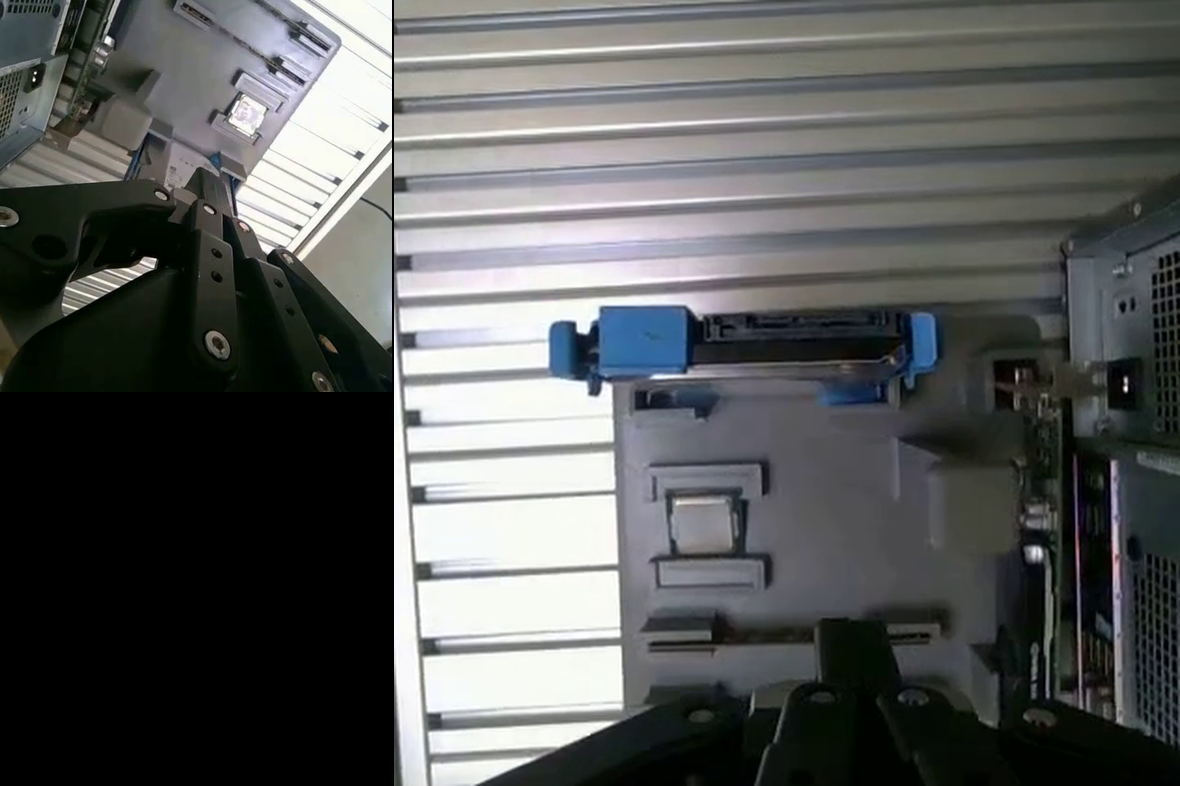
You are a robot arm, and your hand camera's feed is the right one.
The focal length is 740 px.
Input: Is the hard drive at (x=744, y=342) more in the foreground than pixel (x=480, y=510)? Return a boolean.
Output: True
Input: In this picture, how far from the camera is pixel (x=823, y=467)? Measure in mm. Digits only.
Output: 369
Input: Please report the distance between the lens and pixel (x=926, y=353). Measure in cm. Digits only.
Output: 21.3
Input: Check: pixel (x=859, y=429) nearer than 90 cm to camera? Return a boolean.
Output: True
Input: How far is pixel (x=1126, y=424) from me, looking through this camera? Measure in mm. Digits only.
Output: 339
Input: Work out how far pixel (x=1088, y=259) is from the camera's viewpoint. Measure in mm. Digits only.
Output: 361
